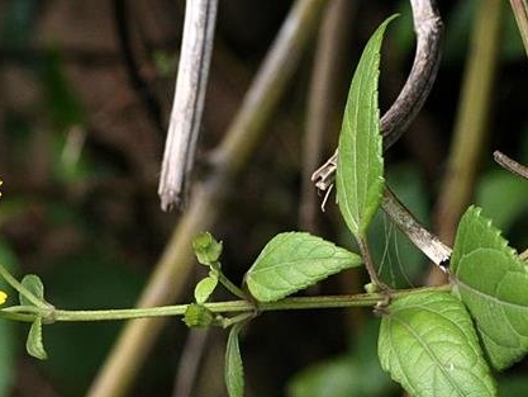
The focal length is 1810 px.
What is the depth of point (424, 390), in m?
0.370
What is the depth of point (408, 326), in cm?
38.2
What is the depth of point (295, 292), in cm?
38.6
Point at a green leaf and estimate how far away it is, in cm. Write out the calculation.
Location: (361, 142)
Endpoints: (356, 236), (389, 18)
Apparent span = sqrt((389 - 356)^2 + (236 - 18)^2) = 220 px
Actual span ≈ 4.7 cm
Distance = focal length * actual span / apparent span = 1810 * 4.7 / 220 = 38.7 cm
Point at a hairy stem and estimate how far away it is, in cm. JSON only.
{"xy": [212, 307], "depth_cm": 38.4}
